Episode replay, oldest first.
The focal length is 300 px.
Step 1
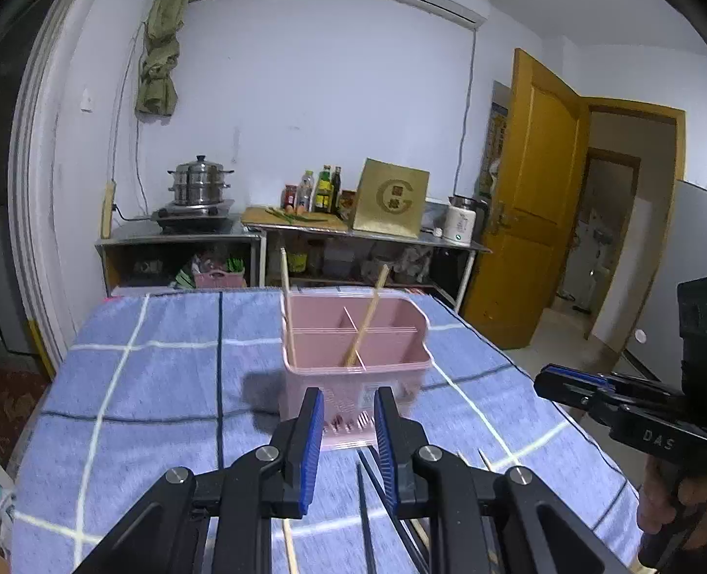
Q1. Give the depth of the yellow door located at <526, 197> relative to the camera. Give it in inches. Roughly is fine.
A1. 57

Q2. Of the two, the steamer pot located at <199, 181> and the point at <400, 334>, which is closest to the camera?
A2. point at <400, 334>

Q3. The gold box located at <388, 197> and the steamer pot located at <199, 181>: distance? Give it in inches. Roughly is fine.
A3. 32

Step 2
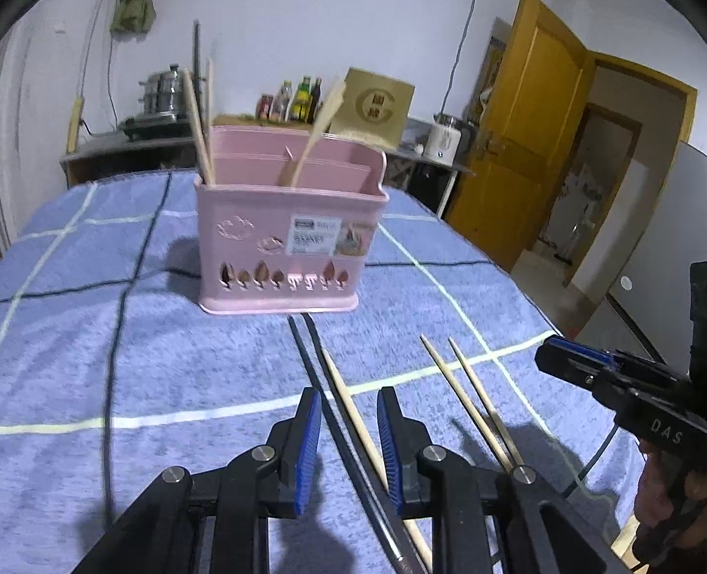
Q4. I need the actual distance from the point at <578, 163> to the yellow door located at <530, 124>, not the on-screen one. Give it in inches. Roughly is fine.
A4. 87

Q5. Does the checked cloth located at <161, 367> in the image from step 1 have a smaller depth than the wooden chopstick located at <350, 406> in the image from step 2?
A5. No

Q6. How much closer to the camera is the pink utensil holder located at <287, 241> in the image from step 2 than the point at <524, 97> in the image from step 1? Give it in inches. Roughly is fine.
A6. 38

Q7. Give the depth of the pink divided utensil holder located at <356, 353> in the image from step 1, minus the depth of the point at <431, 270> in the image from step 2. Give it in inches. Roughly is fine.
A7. -3

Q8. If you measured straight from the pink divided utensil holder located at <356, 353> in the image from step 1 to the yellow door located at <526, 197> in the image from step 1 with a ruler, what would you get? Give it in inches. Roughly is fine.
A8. 64

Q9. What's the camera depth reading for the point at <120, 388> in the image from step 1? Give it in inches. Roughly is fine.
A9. 11

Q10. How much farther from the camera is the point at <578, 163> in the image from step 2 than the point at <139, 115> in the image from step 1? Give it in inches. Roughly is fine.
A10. 61

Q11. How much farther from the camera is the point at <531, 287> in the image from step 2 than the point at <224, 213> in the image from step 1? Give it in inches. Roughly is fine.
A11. 45

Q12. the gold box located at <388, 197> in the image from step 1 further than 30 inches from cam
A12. Yes

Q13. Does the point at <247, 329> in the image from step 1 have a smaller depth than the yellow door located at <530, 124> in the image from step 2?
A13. Yes

